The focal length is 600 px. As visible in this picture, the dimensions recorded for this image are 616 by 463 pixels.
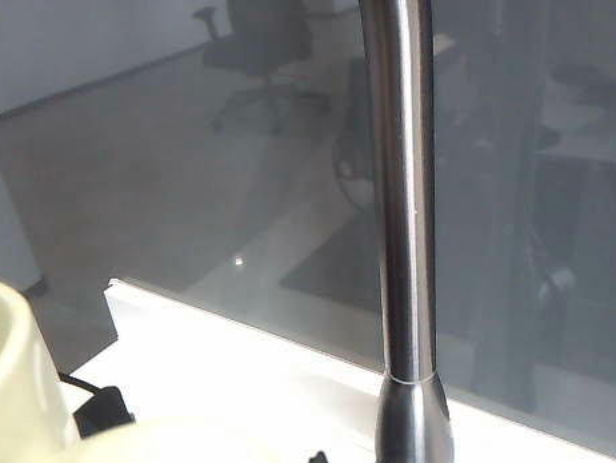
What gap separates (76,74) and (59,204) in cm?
15.0

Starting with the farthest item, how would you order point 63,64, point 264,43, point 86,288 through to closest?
point 86,288 → point 63,64 → point 264,43

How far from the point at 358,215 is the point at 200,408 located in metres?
0.23

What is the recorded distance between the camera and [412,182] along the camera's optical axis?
23.1 cm

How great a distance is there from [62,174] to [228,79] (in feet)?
0.77

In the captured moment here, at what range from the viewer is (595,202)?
0.886 feet

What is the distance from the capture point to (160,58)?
1.286ft

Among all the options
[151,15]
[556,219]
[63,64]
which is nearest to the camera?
[556,219]

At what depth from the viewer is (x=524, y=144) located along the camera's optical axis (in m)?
0.28

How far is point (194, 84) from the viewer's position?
38.6cm

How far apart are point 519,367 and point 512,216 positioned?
0.10 metres

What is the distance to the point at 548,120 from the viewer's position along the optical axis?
0.27 m

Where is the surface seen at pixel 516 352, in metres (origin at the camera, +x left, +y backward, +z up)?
(-0.117, -0.334, -0.068)

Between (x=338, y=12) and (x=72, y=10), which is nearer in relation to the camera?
(x=338, y=12)

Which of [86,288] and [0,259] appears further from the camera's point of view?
[0,259]

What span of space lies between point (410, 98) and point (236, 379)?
333 mm

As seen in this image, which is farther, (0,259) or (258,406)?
(0,259)

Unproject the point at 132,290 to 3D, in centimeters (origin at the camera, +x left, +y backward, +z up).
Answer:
(15.5, -54.8, -5.2)

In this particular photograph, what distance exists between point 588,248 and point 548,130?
0.06 meters

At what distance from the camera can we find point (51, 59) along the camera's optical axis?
1.514 ft

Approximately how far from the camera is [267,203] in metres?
0.40

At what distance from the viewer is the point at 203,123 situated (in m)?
0.40

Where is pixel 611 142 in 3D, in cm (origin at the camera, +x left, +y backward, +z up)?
(-12.9, -25.4, 3.8)
